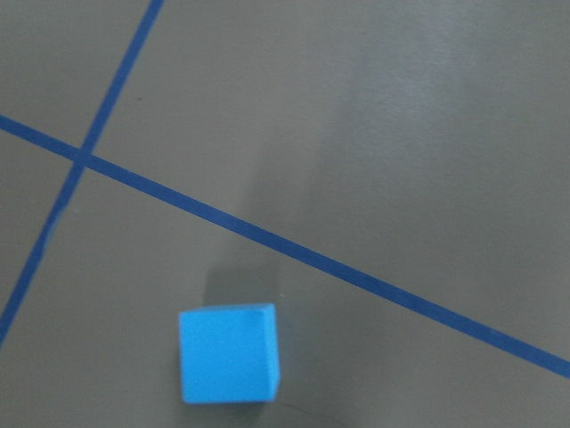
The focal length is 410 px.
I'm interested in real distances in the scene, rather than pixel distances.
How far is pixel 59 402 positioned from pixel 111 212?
136mm

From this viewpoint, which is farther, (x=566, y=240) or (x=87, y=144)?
(x=87, y=144)

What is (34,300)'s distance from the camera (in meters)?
0.294

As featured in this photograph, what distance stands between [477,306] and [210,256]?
18.5cm

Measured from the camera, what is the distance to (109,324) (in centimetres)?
28.9

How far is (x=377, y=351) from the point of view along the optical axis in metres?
0.274

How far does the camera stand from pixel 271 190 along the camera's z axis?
0.295m

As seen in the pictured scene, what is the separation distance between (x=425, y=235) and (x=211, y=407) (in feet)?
0.611

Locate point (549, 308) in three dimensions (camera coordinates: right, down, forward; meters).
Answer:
(0.175, 0.063, 0.271)

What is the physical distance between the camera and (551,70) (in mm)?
293

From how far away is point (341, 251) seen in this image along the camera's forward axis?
0.286 metres

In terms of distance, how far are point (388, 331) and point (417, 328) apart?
0.019 meters

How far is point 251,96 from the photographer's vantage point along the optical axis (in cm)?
30.6

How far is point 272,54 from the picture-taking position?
12.17 inches

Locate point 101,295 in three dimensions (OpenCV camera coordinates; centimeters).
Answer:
(-13.1, 5.9, 29.2)

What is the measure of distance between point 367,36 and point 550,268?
0.682 feet

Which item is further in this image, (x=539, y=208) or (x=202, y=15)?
(x=202, y=15)

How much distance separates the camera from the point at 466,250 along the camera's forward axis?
0.917ft

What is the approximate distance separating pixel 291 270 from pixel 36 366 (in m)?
0.192

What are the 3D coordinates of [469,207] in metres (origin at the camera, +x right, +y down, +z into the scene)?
(0.127, -0.004, 0.284)

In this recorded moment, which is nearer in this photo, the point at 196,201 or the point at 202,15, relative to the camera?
the point at 196,201
